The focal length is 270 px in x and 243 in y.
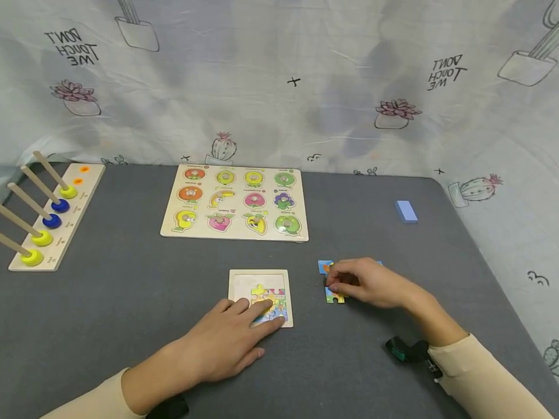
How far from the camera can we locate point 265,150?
64.2 centimetres

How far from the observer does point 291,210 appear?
0.605m

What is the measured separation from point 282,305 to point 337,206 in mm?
278

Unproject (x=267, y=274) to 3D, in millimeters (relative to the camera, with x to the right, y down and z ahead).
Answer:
(-23, 135, 508)

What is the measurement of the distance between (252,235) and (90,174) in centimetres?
40.9

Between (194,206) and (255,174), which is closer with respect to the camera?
(194,206)

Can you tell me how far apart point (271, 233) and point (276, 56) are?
35.3cm

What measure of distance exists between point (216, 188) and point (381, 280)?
0.396 m

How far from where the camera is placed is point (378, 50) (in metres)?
0.460

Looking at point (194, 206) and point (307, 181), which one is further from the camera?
point (307, 181)

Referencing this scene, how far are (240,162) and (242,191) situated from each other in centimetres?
9.5

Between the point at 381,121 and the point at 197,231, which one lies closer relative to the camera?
the point at 197,231

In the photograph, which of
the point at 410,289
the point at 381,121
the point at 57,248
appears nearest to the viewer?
the point at 410,289

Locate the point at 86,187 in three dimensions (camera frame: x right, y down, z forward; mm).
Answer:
(-425, -53, 567)

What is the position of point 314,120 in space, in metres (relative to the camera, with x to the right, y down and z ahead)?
(0.073, -0.206, 0.574)

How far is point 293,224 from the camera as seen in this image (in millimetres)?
582

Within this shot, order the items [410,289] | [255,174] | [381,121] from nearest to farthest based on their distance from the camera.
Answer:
1. [410,289]
2. [381,121]
3. [255,174]

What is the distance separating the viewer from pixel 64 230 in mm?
496

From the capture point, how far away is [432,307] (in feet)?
1.302

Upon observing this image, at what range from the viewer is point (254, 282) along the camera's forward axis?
494 millimetres

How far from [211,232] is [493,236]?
584 mm

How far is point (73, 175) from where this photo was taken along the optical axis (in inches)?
22.94

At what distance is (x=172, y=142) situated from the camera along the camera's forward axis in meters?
0.609
